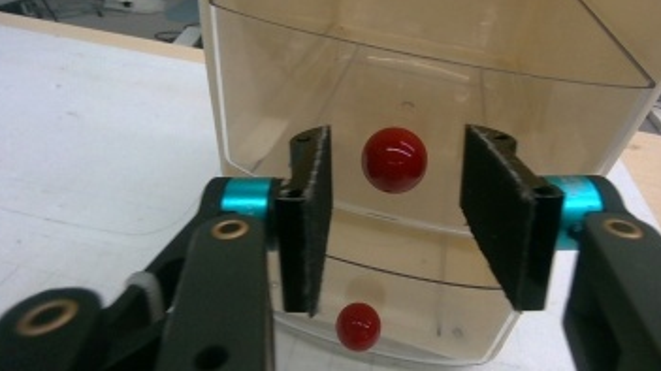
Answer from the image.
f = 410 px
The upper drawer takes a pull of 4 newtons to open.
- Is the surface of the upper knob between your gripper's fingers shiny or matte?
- It's shiny, with bright reflections on it.
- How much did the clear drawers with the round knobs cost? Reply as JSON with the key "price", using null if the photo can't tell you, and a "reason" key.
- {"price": null, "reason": "The photo doesn't show what the drawers cost."}
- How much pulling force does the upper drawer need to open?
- The upper drawer needs a pull of 4 newtons to open.
- Do you know how wide the smaller-looking red knob near (358,324) is?
- Around 0.016 m
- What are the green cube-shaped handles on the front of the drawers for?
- The handles on the drawers are actually round and red, not green cubes, and they look like they're for pulling the drawers open.
